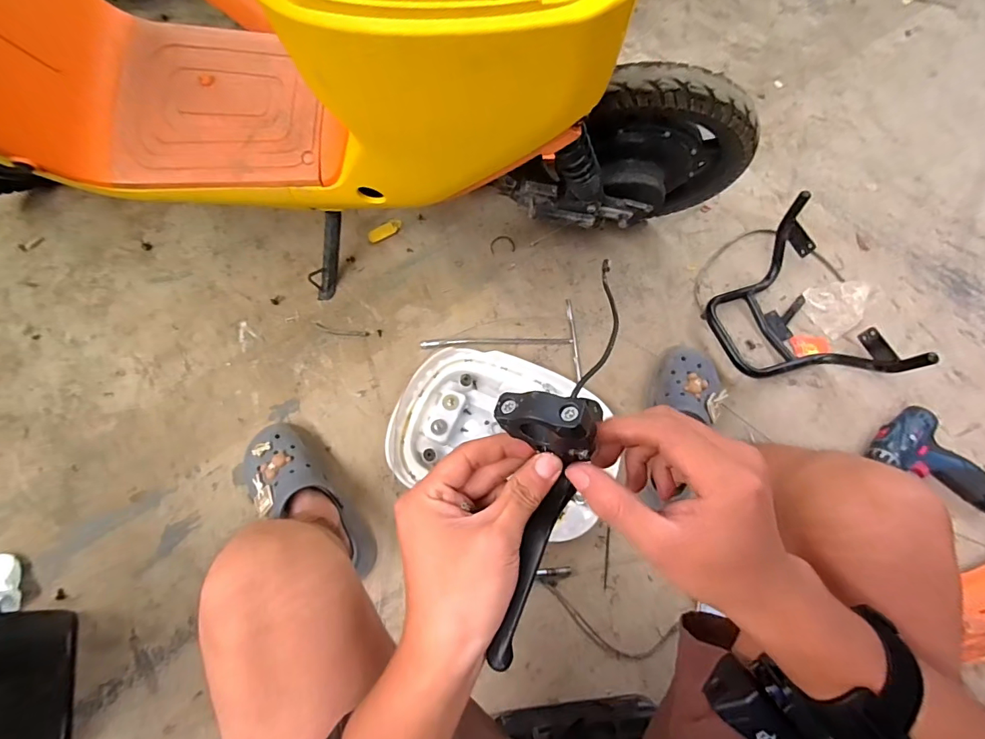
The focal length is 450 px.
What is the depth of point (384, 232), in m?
0.91
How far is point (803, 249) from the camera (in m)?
0.72
